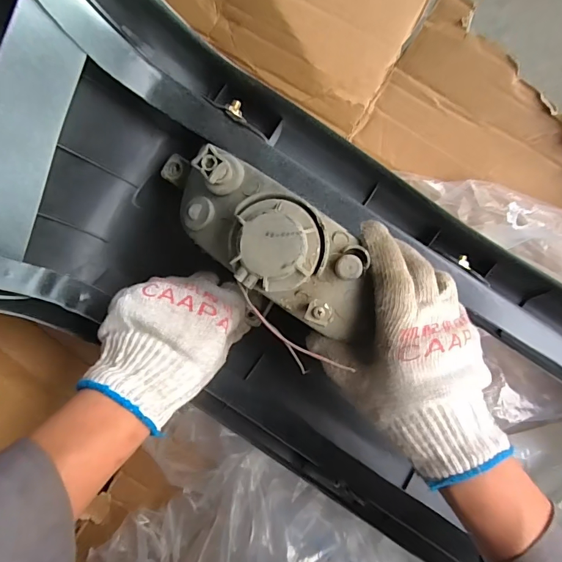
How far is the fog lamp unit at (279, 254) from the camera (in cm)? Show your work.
Edges: (161, 173), (372, 313)
Physical span: about 16.8 cm
Span in the image = sqrt((372 - 161)^2 + (313 - 173)^2) = 253 px
Focal length: about 420 px
Distance = focal length * physical span / span in the image = 420 * 16.8 / 253 = 27.9 cm
